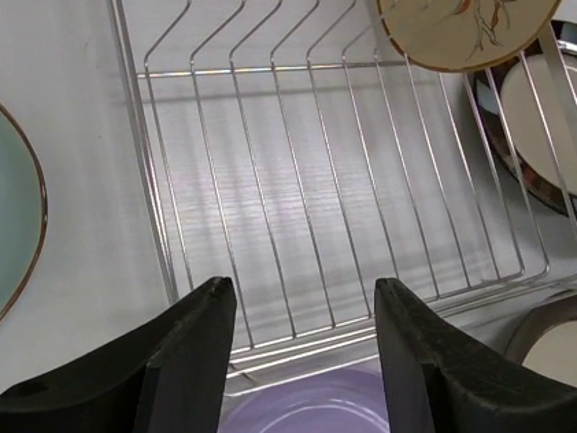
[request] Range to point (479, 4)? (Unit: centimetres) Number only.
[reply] 37.5
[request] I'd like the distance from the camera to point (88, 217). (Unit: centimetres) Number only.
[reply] 35.3
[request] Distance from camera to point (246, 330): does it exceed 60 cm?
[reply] Nope.
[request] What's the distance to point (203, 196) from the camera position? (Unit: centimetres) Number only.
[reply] 38.1
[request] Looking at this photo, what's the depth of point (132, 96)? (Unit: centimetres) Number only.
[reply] 38.2
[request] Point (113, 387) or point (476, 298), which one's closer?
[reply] point (113, 387)
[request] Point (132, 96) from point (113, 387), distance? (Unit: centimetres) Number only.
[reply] 33.8
